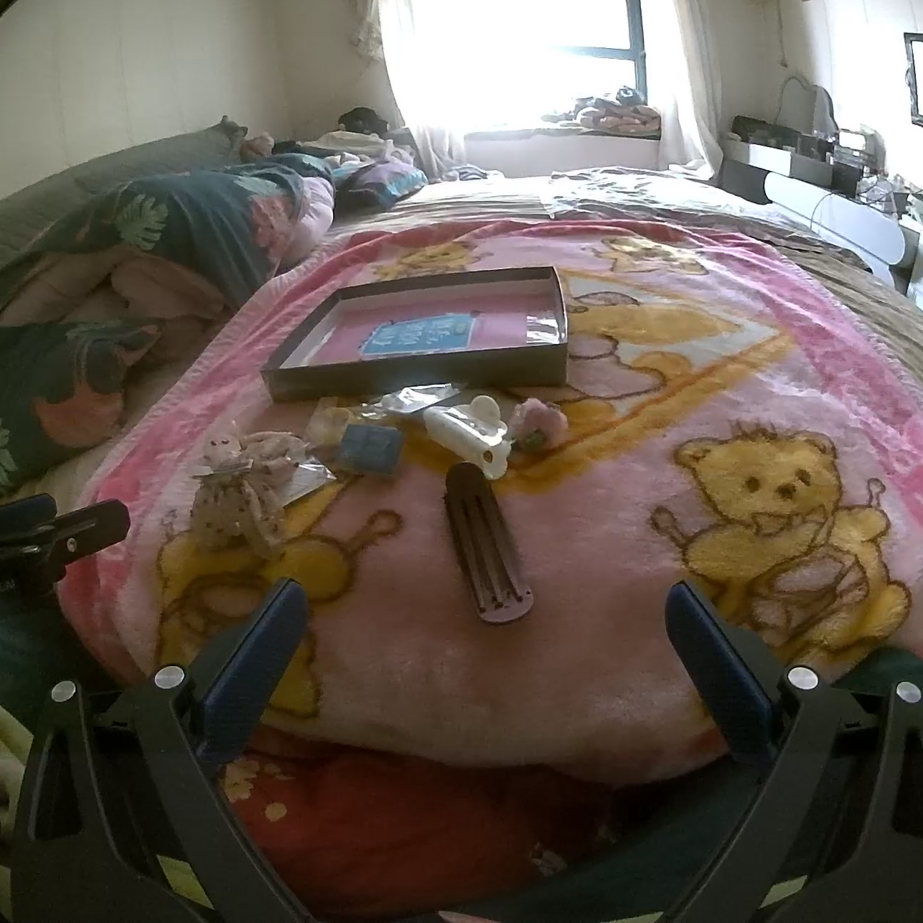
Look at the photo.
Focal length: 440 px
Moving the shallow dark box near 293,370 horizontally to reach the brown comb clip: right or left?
Right
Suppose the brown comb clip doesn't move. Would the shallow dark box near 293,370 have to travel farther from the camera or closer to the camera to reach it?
Closer
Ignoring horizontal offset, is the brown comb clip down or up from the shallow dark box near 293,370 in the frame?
Down
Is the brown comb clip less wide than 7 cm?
Yes
